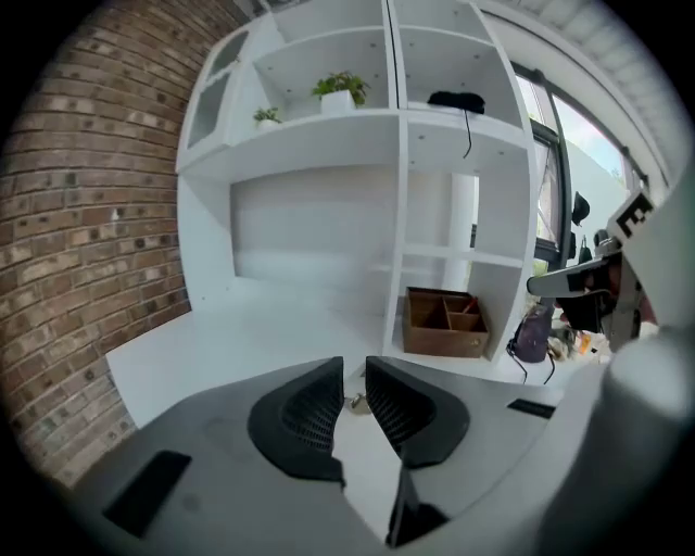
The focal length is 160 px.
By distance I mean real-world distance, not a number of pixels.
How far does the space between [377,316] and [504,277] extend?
386 millimetres

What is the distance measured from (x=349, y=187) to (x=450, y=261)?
46.9 centimetres

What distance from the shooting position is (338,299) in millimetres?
581

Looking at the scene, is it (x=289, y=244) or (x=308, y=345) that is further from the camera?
(x=289, y=244)

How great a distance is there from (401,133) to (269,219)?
24.36 inches

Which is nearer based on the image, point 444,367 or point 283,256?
point 444,367

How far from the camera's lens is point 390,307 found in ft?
1.026

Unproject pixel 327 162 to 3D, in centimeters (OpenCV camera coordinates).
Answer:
(-7.5, -36.4, 45.4)

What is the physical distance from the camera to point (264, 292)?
2.083 ft

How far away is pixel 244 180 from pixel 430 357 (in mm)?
975

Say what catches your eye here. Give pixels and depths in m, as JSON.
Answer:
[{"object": "wooden box", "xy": [446, 323], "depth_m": 0.344}, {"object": "metal clip", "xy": [355, 403], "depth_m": 0.238}]

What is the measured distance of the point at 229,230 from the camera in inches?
24.11

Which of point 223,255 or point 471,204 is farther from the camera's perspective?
point 223,255

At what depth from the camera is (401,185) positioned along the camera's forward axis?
25.5 cm

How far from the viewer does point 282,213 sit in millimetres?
641

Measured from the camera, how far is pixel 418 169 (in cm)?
42.4

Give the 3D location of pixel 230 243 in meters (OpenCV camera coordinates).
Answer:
(-0.534, -0.150, 0.628)

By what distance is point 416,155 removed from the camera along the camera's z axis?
340mm
